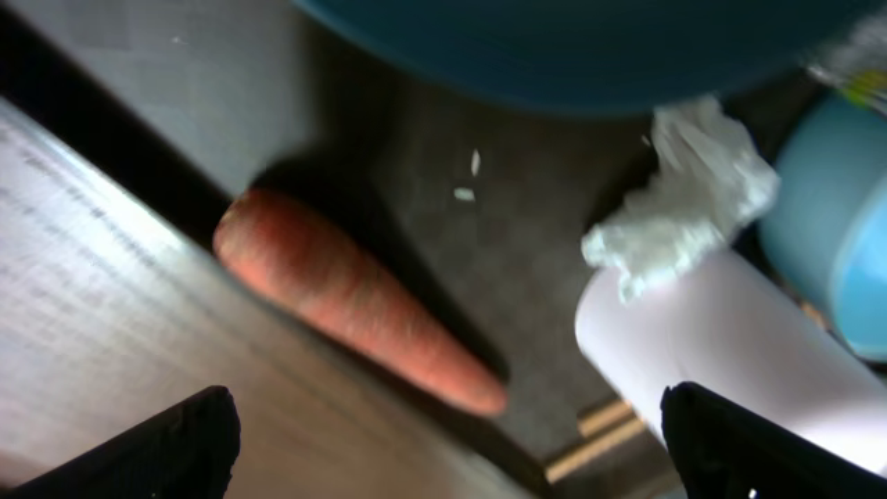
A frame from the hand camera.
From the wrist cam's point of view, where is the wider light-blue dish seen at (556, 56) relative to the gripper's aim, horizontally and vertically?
right by 1.0 in, up by 2.7 in
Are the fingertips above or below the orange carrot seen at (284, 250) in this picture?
below
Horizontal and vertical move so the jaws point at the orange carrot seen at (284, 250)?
left by 1.7 in, up by 0.8 in
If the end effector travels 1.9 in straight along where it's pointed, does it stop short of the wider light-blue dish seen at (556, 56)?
no
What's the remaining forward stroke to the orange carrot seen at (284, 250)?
approximately 1.5 in
